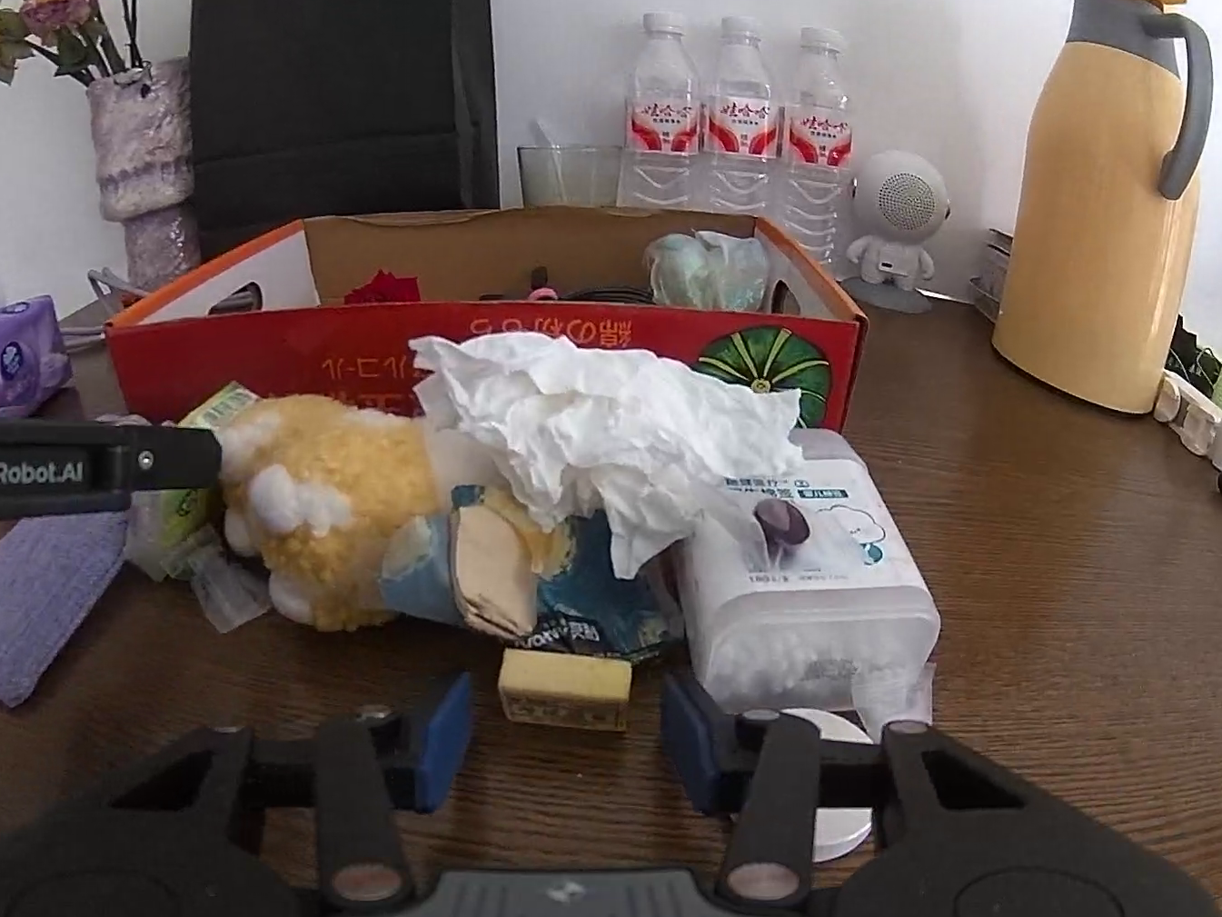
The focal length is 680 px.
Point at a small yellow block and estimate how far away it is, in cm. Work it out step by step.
Pixel: (563, 689)
Edges: (497, 684), (630, 697)
Size in the image = sqrt((630 - 497)^2 + (697 - 684)^2) = 134 px
Actual size ≈ 2.8 cm
Depth = focal length * actual size / size in the image = 680 * 2.8 / 134 = 14.2 cm
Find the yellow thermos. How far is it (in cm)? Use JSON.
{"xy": [1102, 196], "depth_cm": 28.4}
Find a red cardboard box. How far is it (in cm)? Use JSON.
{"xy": [221, 363], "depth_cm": 25.0}
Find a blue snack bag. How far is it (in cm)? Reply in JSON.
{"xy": [566, 605], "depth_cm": 17.9}
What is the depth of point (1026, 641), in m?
0.187
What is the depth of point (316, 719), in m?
0.169
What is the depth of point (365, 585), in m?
0.173
